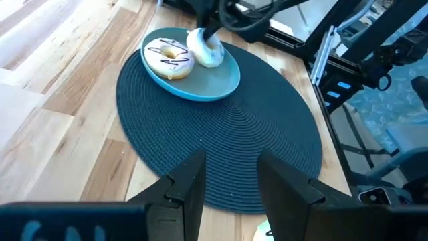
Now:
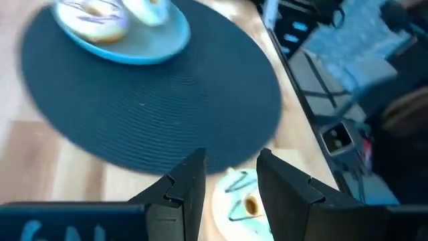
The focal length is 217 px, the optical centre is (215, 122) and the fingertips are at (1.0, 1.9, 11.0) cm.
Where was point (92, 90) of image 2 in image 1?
[162, 119]
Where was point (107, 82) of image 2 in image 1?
[173, 113]
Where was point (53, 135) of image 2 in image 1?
[133, 155]
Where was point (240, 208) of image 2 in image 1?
out of view
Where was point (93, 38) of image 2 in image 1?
[168, 76]
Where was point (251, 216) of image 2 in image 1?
out of view
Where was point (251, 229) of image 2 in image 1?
out of view
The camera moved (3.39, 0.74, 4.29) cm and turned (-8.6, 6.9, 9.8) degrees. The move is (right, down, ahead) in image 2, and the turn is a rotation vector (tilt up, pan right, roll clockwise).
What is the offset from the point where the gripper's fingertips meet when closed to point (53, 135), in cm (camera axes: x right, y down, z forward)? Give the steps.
In image 1: (133, 155)
Lens distortion: small
With the camera's turn undone = (133, 155) rotated by (8.6, -6.9, -9.8) degrees = (108, 139)
Shift in x = 108 - 53 = 55 px
Pixels from centre = 108 - 215 = -107 px
Depth = (focal length × move right - pixels from centre × move ahead) / shift = (217 × 3.39 - (-107) × 4.29) / 55 = (735.63 - (-459.03)) / 55 = 1194.66 / 55 = 21.7 cm
Right of the camera ≈ -16.4 cm
Down from the camera ≈ 1.3 cm
Offset = (right, down, depth) - fingertips = (-16.4, 1.3, 21.7) - (1.0, 1.9, 11.0) = (-17.4, -0.6, 10.7) cm
Between the fingers? no
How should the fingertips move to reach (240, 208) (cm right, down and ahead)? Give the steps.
In image 1: out of view, so can't triangulate
Estimated depth ≈ 21.9 cm
Right of the camera = (x - centre x) × depth / focal length = (240 - 215) × 21.9 / 217 = 2.5 cm
Down from the camera = (y - centre y) × depth / focal length = (208 - 122) × 21.9 / 217 = 8.7 cm
Offset = (right, down, depth) - fingertips = (2.5, 8.7, 21.9) - (1.0, 1.9, 11.0) = (1.5, 6.8, 10.9) cm
Between the fingers? no
